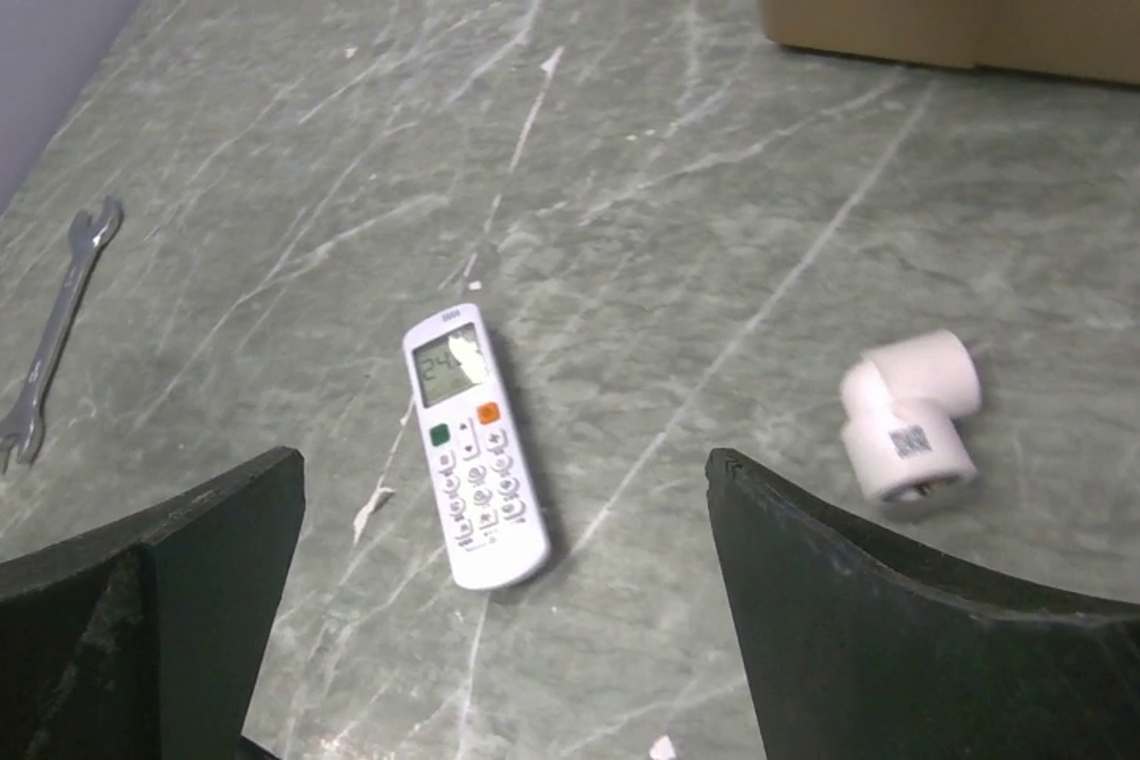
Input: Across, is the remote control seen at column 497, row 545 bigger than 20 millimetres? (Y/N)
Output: Y
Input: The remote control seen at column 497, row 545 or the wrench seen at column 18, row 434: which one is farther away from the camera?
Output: the wrench
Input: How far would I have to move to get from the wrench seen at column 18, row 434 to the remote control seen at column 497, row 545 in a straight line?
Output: 39 centimetres
